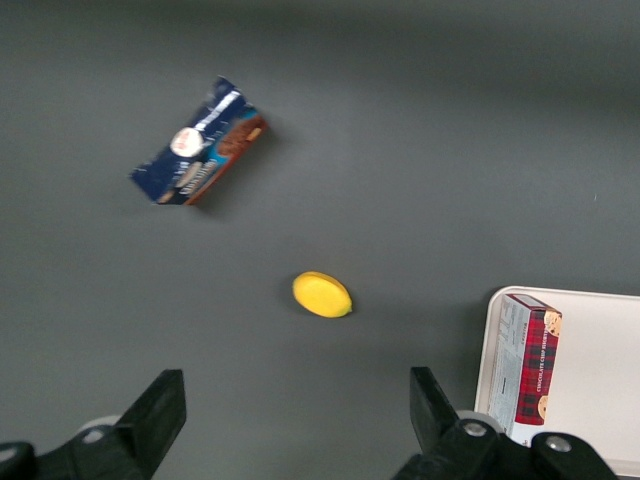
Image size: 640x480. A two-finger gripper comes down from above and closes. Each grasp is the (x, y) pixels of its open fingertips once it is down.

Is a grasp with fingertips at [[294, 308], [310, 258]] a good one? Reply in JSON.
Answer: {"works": true}

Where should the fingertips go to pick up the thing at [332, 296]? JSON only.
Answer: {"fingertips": [[312, 315], [333, 269]]}

